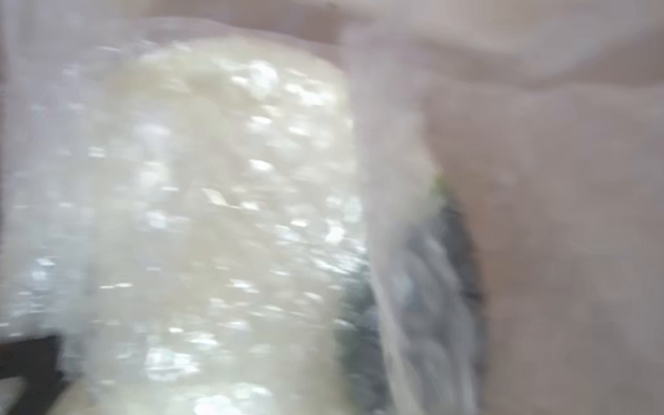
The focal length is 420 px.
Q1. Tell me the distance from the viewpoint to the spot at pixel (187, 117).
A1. 12.1 cm

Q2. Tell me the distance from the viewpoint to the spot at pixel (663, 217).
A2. 10.3 cm

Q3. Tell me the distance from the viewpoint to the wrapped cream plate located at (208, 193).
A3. 11.6 cm

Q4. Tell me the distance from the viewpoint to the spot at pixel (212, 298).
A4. 11.6 cm

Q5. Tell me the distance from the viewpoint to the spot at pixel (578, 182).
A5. 11.0 cm

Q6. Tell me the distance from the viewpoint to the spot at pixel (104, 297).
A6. 12.7 cm

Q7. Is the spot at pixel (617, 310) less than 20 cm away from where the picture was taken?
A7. Yes

